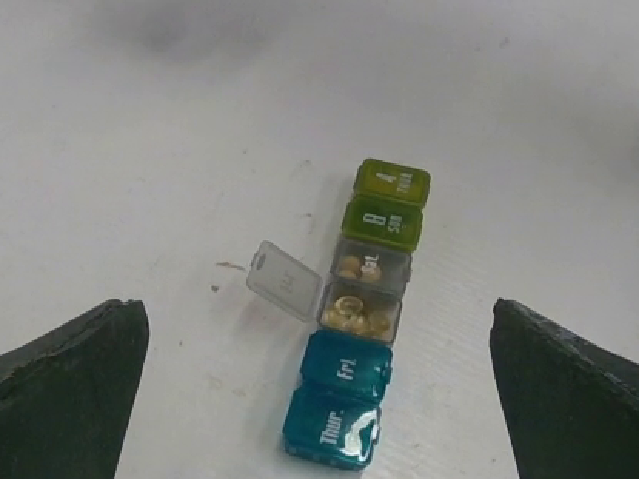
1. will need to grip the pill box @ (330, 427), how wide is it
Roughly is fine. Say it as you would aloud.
Four centimetres.
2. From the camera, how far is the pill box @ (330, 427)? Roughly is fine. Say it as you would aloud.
Twenty-six centimetres.
